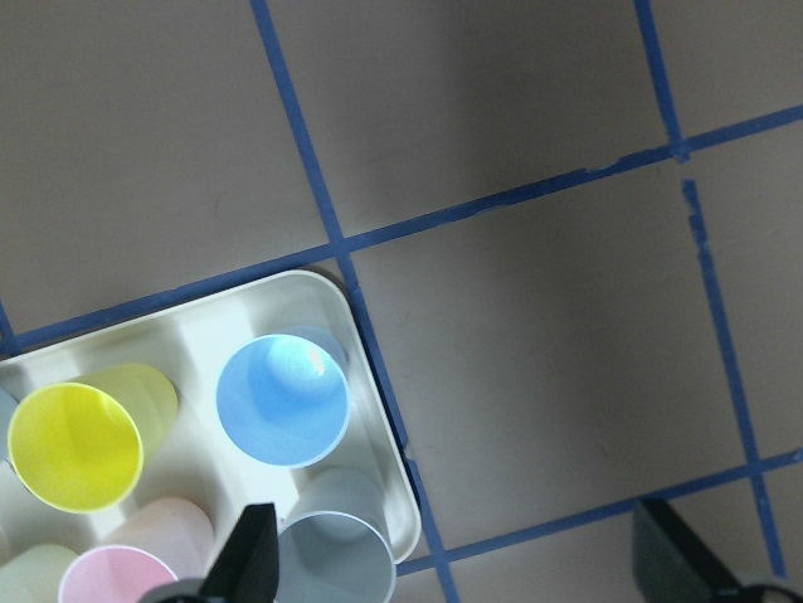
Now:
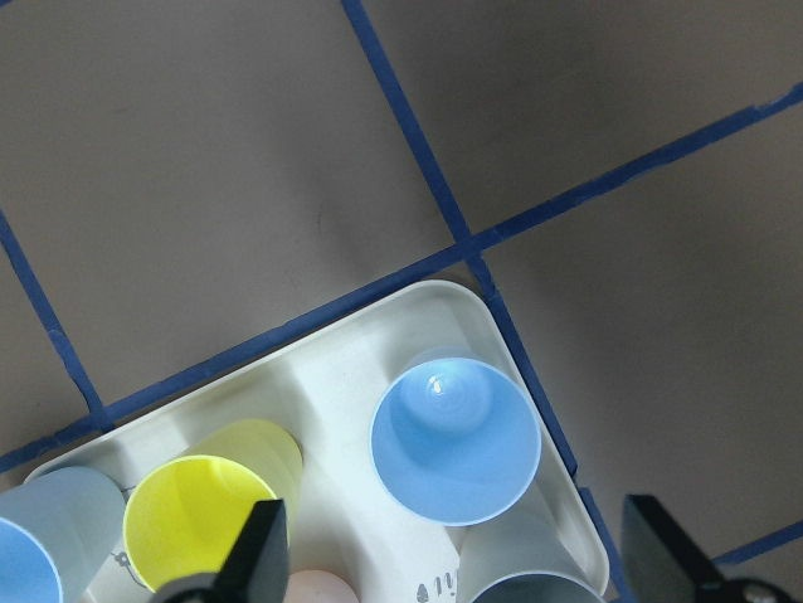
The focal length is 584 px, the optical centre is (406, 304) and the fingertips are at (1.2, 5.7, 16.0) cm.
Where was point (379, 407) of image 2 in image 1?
[226, 365]
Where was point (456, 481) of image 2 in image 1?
[290, 435]
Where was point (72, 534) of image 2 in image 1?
out of view
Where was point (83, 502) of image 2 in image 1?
out of view
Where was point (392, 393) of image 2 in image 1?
[244, 356]
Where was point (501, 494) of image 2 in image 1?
[315, 448]
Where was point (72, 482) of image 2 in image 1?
out of view
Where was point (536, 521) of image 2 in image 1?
[366, 481]
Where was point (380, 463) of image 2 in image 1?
[224, 412]
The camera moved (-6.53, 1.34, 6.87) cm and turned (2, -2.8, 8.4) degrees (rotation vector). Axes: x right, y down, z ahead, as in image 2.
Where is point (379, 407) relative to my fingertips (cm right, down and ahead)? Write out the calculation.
Match in image 1: (226, 365)
Lens distortion: small
With the camera's turn undone = (226, 365) rotated by (-2, 2.8, -8.4) degrees = (268, 408)
Disparity in x = 268 - 379 = -111 px
Pixels from centre = 268 - 406 = -138 px
Depth = (focal length × move right - pixels from centre × move ahead) / disparity = (584 × (-6.53) - (-138) × 6.87) / (-111) = (-3813.52 - (-948.06)) / (-111) = -2865.46 / (-111) = 25.8 cm
Right of the camera = (x - centre x) × depth / focal length = (379 - 406) × 25.8 / 584 = -1.2 cm
Down from the camera = (y - centre y) × depth / focal length = (407 - 304) × 25.8 / 584 = 4.6 cm
From the fingertips = (right, down, depth) - fingertips = (-1.2, 4.6, 25.8) - (1.2, 5.7, 16.0) = (-2.4, -1.1, 9.8) cm
Between the fingers? no
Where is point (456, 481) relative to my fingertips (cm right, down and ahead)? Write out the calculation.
Match in image 1: (290, 435)
Lens distortion: small
With the camera's turn undone = (290, 435) rotated by (-2, 2.8, -8.4) degrees = (340, 469)
Disparity in x = 340 - 456 = -116 px
Pixels from centre = 340 - 406 = -66 px
Depth = (focal length × move right - pixels from centre × move ahead) / disparity = (584 × (-6.53) - (-66) × 6.87) / (-116) = (-3813.52 - (-453.42)) / (-116) = -3360.1 / (-116) = 29.0 cm
Right of the camera = (x - centre x) × depth / focal length = (456 - 406) × 29.0 / 584 = 2.5 cm
Down from the camera = (y - centre y) × depth / focal length = (481 - 304) × 29.0 / 584 = 8.8 cm
From the fingertips = (right, down, depth) - fingertips = (2.5, 8.8, 29.0) - (1.2, 5.7, 16.0) = (1.3, 3.1, 13.0) cm
Between the fingers? no
